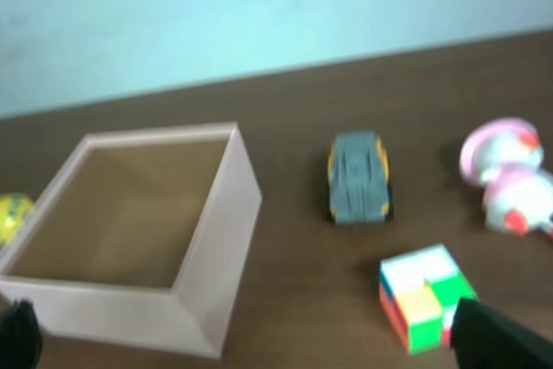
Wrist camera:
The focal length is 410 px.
How far apart are the jaw tips and the colour cube at pixel <424, 286>? Use centimeters.

23.9 cm

